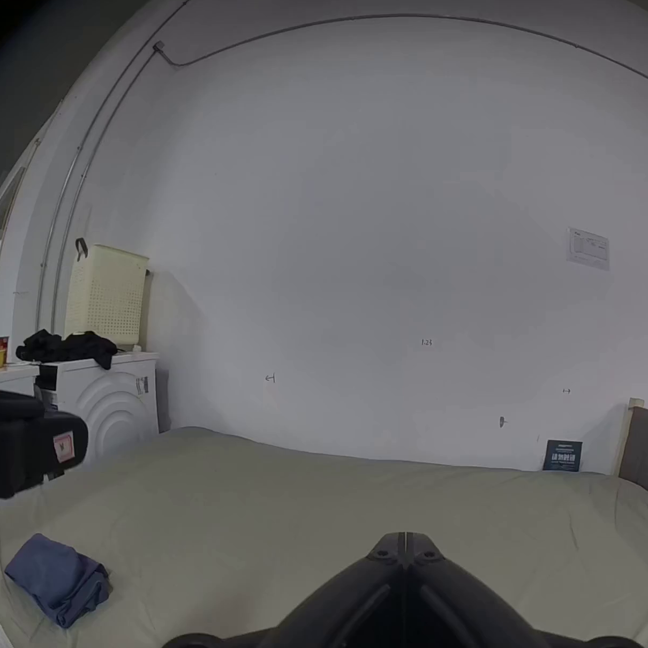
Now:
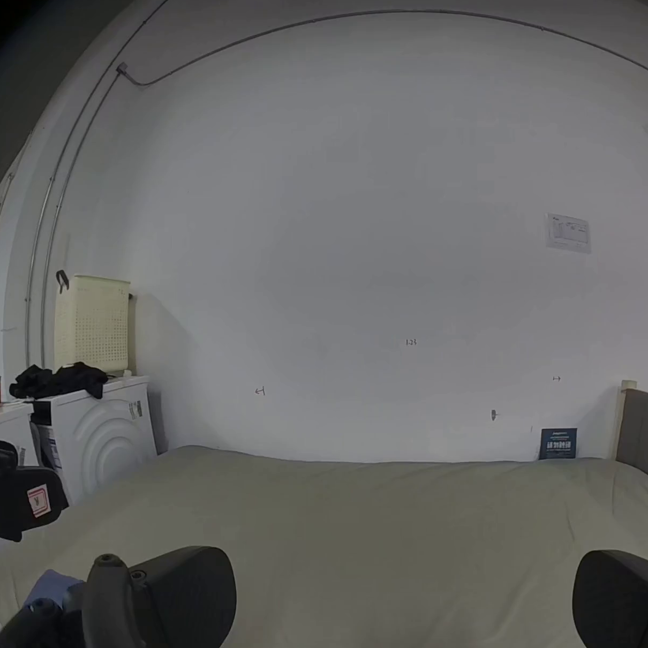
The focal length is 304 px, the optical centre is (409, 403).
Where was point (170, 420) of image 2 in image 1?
[174, 400]
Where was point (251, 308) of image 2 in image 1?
[268, 294]
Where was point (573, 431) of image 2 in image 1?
[578, 444]
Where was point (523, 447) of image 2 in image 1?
[528, 457]
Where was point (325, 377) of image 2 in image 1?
[337, 370]
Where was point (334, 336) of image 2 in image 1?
[350, 329]
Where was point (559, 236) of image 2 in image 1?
[579, 251]
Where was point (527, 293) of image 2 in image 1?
[543, 304]
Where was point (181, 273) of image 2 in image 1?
[201, 253]
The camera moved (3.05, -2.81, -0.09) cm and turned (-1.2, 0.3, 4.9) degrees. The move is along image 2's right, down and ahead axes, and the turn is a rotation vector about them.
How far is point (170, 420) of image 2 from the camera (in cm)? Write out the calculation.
Match in image 1: (174, 400)
Lens distortion: too large to triangulate
Estimated depth ≈ 124.0 cm
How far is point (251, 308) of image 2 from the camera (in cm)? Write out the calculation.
Match in image 1: (268, 294)
Lens distortion: too large to triangulate
Estimated depth ≈ 114.5 cm
